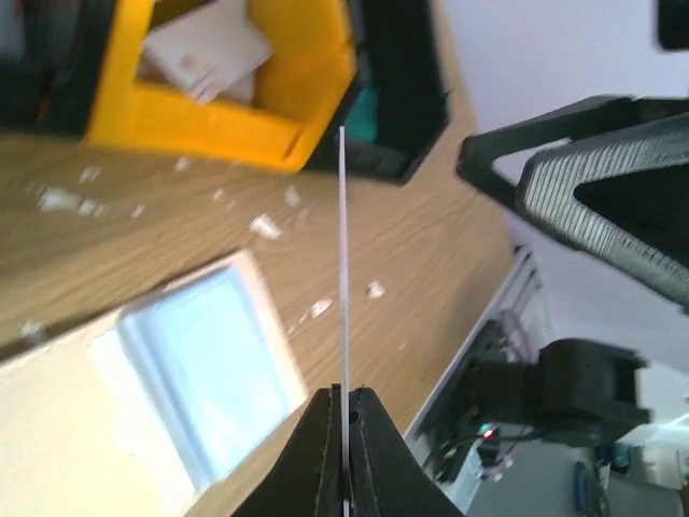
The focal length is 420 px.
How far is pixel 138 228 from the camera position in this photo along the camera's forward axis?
0.685 ft

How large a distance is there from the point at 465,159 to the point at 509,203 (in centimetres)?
2.6

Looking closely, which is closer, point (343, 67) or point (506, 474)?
point (343, 67)

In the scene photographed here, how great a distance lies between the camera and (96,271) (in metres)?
0.191

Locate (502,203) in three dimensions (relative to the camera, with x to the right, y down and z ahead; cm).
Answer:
(6.4, -2.4, 17.0)

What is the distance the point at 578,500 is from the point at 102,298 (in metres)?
0.798

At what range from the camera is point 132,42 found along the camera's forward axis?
151 mm

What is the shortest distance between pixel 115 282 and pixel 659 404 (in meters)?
0.397

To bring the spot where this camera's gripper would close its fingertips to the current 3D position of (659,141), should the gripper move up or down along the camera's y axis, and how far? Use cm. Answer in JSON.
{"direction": "up", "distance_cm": 6.9}

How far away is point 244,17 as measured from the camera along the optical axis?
246 millimetres

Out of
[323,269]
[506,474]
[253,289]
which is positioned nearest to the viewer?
[253,289]

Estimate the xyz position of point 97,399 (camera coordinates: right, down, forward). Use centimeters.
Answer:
(-10.8, 6.0, 18.5)

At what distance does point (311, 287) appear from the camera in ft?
0.972

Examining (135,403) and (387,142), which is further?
(387,142)

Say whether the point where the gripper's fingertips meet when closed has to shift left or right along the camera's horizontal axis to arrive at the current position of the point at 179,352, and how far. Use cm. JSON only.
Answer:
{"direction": "left", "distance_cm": 8.1}

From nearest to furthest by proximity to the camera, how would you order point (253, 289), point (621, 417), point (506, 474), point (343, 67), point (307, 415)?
point (307, 415) < point (343, 67) < point (253, 289) < point (621, 417) < point (506, 474)

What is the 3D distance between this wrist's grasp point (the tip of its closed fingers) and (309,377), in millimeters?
195

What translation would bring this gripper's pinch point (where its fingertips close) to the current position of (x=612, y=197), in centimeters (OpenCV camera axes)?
(8.9, -5.6, 4.4)

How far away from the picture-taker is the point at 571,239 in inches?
5.14

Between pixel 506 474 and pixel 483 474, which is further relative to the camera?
pixel 506 474

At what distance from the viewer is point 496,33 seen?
1.836ft

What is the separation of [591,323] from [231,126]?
65.9 centimetres

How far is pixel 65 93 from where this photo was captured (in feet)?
0.491

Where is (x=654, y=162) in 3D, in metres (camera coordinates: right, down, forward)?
(0.090, -0.029, 0.121)

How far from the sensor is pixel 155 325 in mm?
203

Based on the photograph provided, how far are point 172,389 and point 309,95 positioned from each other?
0.171 metres

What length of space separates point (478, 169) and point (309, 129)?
0.112 metres
